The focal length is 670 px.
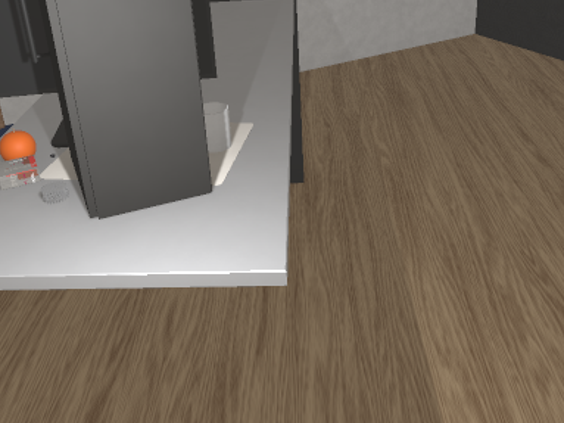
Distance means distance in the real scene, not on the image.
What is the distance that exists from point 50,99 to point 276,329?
3.361 feet

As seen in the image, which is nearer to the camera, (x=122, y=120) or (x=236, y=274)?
(x=236, y=274)

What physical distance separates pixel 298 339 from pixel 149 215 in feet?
3.615

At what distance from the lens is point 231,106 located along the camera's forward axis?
64.79 inches

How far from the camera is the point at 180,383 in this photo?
2032 mm

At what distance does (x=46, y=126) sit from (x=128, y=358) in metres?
0.862

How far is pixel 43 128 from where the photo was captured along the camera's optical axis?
1.588 meters

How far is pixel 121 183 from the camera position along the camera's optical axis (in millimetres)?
1178

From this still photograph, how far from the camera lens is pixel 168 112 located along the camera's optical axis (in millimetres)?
1152

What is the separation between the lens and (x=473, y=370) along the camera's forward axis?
2041 mm

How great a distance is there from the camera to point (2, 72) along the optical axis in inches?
57.45

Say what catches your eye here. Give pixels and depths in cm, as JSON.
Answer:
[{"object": "box", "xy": [18, 173], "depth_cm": 131.3}, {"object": "mug", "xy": [217, 127], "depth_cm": 138.8}]

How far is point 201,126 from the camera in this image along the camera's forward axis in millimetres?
1188

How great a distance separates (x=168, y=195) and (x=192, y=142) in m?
0.110

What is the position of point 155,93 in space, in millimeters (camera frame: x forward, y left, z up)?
(1127, 217, 201)

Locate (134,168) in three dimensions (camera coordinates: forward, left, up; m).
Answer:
(1.175, 0.262, 0.075)
